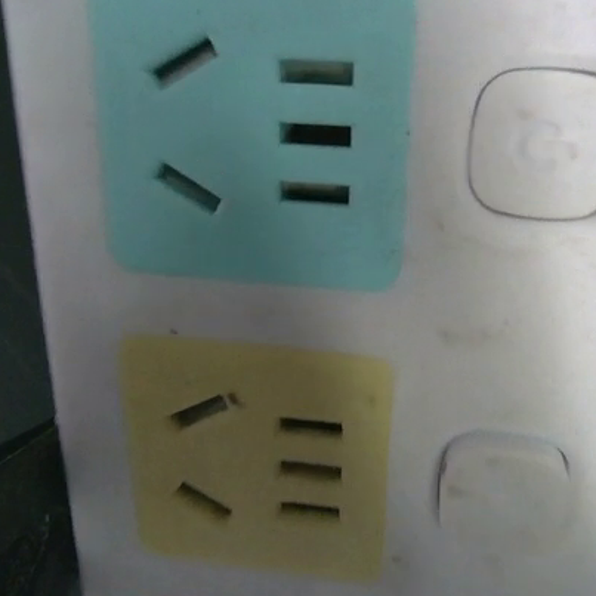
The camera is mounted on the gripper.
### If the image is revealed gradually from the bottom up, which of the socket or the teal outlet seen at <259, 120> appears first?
the socket

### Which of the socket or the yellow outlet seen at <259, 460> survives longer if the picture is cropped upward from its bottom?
the socket

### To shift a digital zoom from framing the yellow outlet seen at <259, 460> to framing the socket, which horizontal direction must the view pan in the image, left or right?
right

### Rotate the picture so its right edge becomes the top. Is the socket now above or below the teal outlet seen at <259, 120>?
above

